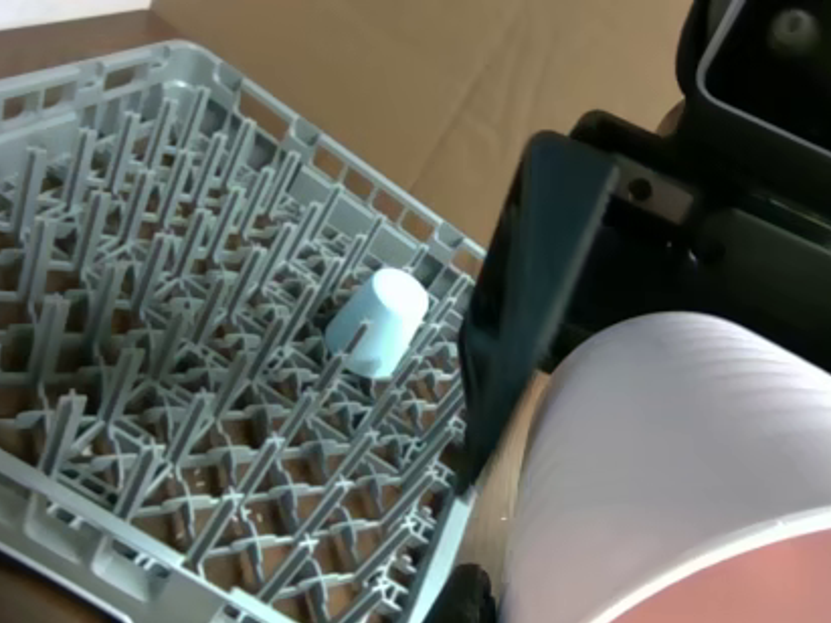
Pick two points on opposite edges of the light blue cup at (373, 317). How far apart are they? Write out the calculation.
Real span ≈ 6.5 cm
Endpoints: (352, 299), (407, 346)
Span in the image = √((407 − 352)² + (346 − 299)²) = 72 px
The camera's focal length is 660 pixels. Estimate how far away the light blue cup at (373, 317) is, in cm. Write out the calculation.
Distance from the camera = focal length × real span / span in the image = 660 × 6.5 / 72 = 59.6 cm
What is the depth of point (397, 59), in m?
0.818
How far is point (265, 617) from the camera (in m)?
0.348
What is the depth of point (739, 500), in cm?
6.1
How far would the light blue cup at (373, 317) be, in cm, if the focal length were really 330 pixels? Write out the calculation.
Distance from the camera = focal length × real span / span in the image = 330 × 6.5 / 72 = 29.8 cm
